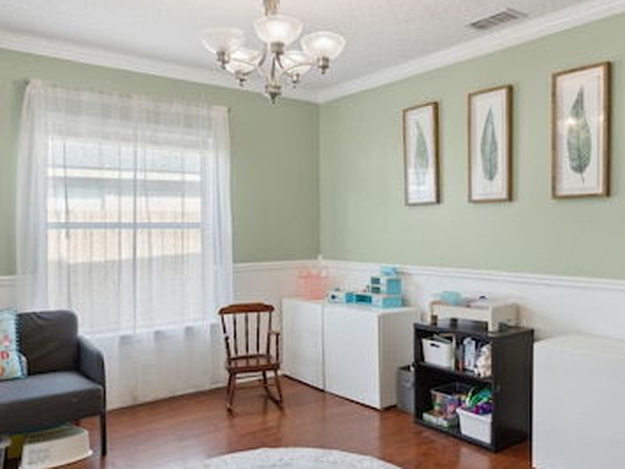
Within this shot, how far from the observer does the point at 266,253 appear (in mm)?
5065

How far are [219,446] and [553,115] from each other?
9.46 feet

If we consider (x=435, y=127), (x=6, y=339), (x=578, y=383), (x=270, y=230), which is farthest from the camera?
(x=270, y=230)

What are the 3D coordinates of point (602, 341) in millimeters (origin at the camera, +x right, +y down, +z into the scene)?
(1633, 596, 3084)

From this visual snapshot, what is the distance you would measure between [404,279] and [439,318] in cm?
73

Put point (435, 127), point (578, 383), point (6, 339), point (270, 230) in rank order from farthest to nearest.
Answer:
1. point (270, 230)
2. point (435, 127)
3. point (6, 339)
4. point (578, 383)

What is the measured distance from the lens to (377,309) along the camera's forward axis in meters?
4.26

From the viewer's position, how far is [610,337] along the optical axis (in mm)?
3154

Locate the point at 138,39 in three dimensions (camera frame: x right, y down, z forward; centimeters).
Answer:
(-119, -134, 392)

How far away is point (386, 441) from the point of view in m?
3.48

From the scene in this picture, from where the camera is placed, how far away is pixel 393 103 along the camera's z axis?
15.0 feet

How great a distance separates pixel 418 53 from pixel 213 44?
2.07 m

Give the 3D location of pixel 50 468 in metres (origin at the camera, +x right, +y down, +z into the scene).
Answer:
(-1.46, 1.30, 3.23)

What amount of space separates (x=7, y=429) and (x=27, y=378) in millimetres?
515

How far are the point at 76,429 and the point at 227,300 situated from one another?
1585 millimetres

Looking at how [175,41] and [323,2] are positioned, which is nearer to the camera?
[323,2]

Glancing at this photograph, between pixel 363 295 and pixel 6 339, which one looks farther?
pixel 363 295

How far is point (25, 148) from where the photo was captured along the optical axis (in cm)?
387

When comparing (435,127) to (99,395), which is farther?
(435,127)

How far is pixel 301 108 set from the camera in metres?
5.28

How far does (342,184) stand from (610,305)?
103 inches

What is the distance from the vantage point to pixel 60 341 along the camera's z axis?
148 inches

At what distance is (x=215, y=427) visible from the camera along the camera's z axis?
12.5 ft
